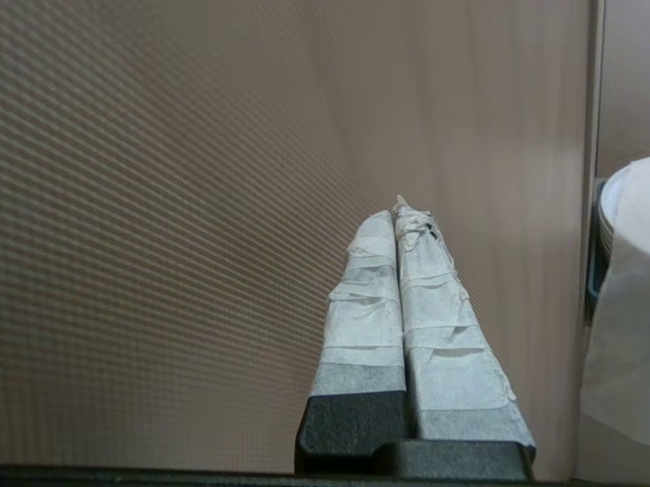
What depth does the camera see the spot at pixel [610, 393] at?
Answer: 539 mm
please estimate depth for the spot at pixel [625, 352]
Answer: 497 mm
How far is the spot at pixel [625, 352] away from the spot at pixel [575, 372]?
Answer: 72 mm
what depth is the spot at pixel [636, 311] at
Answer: 469 mm
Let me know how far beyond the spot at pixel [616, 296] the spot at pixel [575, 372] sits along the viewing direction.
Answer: 72 mm
